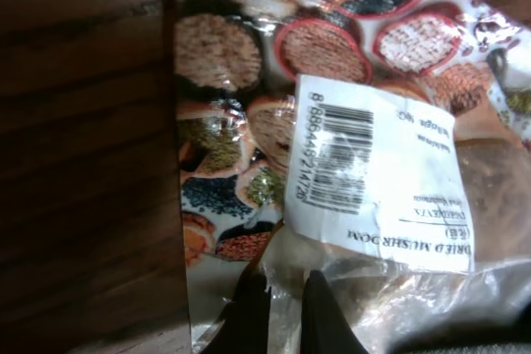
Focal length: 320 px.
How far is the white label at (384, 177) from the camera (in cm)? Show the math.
True size: about 5.0 cm
Edges: (373, 256), (396, 95)
Size in the image = sqrt((396 - 373)^2 + (256 - 95)^2) = 163 px
Distance from the camera = focal length * true size / size in the image = 320 * 5.0 / 163 = 9.8 cm
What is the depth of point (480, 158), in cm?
11.8
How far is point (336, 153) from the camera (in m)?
0.09
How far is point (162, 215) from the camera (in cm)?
7.6
